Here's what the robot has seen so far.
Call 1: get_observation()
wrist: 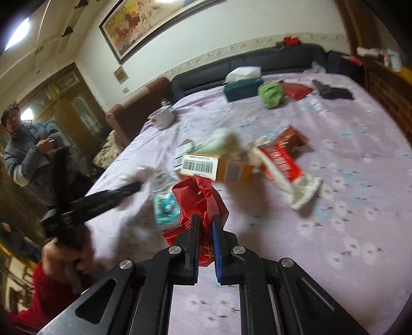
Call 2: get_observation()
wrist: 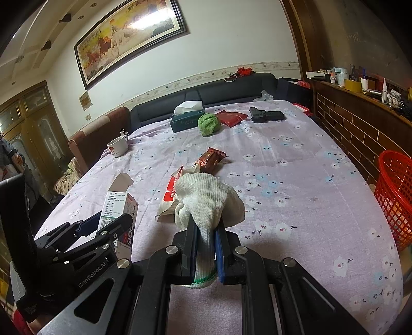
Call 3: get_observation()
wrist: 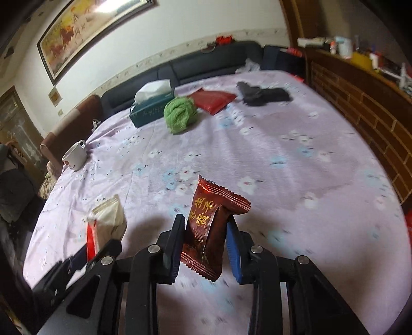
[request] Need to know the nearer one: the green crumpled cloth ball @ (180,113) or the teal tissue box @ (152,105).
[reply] the green crumpled cloth ball
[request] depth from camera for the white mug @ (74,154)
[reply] 37.5 centimeters
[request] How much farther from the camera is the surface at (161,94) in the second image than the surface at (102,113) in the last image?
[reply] 27.9 centimeters
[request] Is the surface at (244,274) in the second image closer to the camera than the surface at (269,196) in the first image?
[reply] yes
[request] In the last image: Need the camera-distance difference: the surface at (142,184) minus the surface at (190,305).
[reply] 13.6 centimeters
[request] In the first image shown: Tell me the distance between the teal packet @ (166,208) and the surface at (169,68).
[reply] 217.9 centimeters
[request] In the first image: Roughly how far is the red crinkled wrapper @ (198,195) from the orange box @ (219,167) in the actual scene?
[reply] 4.6 centimeters
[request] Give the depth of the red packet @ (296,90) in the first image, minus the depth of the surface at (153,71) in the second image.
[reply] -124.6 centimeters
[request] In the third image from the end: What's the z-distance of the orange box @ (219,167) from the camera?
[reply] 16.8 centimeters
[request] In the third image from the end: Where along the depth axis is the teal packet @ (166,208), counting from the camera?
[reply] 22.9 centimeters
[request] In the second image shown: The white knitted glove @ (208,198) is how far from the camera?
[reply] 11.0 centimeters
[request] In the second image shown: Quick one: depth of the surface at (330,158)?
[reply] 24.4 centimeters
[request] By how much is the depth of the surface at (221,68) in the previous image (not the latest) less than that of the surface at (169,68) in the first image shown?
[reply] 27.8 centimeters
